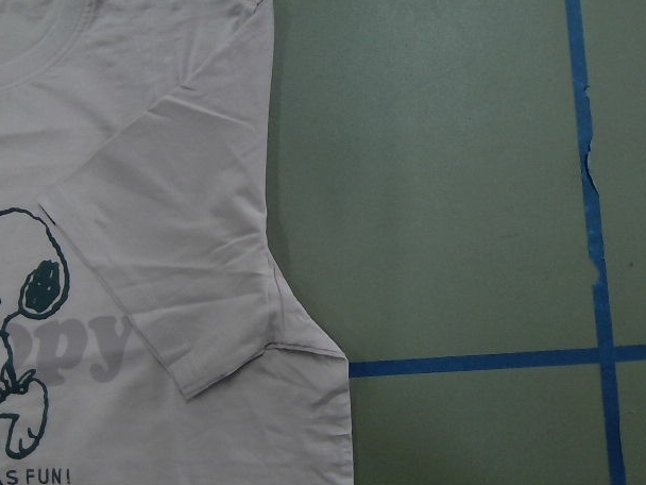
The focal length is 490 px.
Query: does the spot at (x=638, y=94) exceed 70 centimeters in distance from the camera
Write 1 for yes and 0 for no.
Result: 0
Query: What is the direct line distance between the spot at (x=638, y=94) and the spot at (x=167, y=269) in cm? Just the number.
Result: 33.7
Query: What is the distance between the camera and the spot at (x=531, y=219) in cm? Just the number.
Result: 32.3
